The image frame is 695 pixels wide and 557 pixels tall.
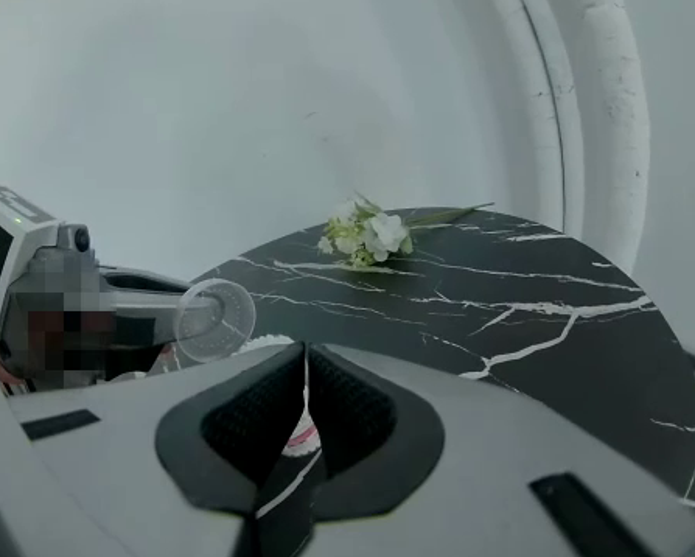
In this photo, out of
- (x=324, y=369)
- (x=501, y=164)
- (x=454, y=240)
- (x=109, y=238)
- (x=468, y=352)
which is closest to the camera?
(x=324, y=369)

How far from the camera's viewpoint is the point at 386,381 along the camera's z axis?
7.6cm

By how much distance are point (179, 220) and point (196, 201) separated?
0.078 meters

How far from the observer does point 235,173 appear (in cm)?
52.1

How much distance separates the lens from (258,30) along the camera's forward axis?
0.364 meters

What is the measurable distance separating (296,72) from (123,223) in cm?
65.9

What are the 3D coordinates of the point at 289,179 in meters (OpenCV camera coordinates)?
(-0.147, -0.256, 0.561)

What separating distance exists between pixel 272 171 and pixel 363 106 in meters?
0.299

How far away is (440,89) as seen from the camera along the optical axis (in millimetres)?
529

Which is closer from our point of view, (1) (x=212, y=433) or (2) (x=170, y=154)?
(1) (x=212, y=433)

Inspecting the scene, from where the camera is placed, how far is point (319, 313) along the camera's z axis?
0.945ft

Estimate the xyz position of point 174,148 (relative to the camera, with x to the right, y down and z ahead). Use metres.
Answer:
(-0.449, -0.329, 0.450)

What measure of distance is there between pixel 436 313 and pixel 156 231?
71.3cm

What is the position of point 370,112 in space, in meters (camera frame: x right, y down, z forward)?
(0.075, -0.430, 0.526)

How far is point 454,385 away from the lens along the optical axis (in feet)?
0.249

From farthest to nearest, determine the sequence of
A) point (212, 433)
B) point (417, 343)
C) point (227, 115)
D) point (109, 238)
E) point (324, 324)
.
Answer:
point (109, 238)
point (227, 115)
point (324, 324)
point (417, 343)
point (212, 433)

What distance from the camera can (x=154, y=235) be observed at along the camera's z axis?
20.99 inches

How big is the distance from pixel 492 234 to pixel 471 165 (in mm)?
475

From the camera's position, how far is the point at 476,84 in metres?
0.537

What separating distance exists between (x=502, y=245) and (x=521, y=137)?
56.1 centimetres

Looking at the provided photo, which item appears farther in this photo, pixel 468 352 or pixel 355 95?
pixel 355 95

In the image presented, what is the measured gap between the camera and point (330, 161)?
0.561 m

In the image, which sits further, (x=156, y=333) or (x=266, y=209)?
(x=266, y=209)
